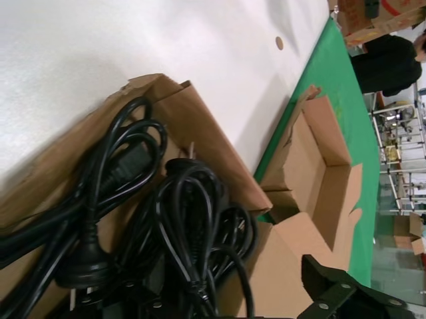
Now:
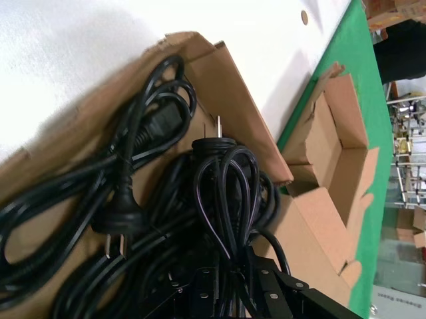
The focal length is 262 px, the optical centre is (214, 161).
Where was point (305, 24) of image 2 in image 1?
[281, 49]
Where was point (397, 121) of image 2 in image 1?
[385, 129]
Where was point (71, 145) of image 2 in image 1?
[32, 198]
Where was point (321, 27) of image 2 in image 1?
[297, 51]
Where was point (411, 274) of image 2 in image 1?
[412, 282]
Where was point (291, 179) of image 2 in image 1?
[270, 206]
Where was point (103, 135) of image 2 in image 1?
[69, 181]
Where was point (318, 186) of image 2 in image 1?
[299, 211]
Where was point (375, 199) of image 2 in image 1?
[364, 213]
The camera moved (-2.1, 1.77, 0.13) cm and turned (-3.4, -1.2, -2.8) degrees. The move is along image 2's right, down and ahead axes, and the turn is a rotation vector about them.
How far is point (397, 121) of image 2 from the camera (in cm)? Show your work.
Match in image 1: (385, 129)
Lens distortion: small
With the camera's turn undone = (385, 129) rotated by (3.4, 1.2, 2.8) degrees = (396, 121)
Parallax in x = 396 - 397 = -1 px, too small to triangulate
Estimated depth ≈ 434.3 cm
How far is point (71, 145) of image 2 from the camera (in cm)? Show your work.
Match in image 1: (32, 198)
Lens distortion: small
With the camera's turn undone = (32, 198) rotated by (3.4, 1.2, 2.8) degrees = (40, 173)
Parallax in x = 40 - 71 = -31 px
Pixels from centre = 40 - 214 = -174 px
Depth = (focal length * move right - pixels from centre * move ahead) / parallax = (262 * (-2.1) - (-174) * 0.13) / (-31) = (-550.2 - (-22.62)) / (-31) = -527.58 / (-31) = 17.0 cm
